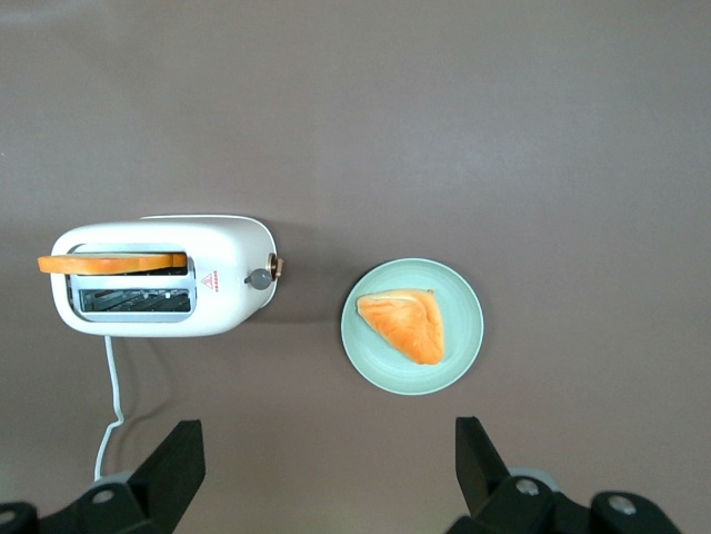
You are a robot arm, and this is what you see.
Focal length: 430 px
### How far away from the viewer does the toaster at (167, 317) sit?
48 centimeters

### How far into the scene is the spot at (477, 254), counting from the camera?
61 centimeters

### Can you measure the spot at (477, 254) to the toaster at (167, 317)?
41 centimeters

### So how far away from us is the spot at (322, 354) in this picture?
64 centimeters

### please estimate depth for the spot at (127, 409)
67 centimeters

### From the camera, how far is the spot at (362, 514)?
68 centimeters

### Give me the range from the camera to the spot at (330, 117).
59 centimeters

### Camera-to-spot at (424, 220) range?
61 centimeters

